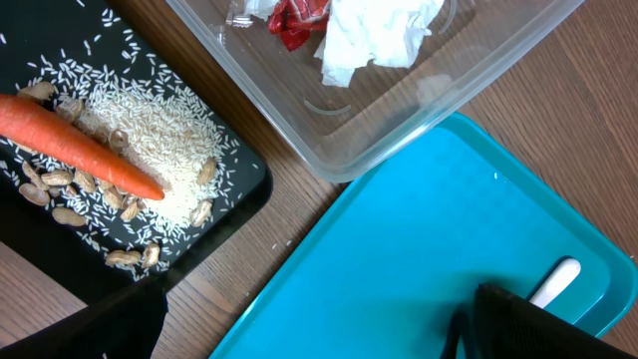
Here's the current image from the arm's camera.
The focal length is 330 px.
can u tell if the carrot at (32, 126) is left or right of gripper Easy: left.
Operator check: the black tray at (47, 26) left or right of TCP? Easy: left.
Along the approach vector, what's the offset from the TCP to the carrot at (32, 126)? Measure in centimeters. About 14.8 cm along the axis.
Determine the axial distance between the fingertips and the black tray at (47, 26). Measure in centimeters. About 19.2 cm.
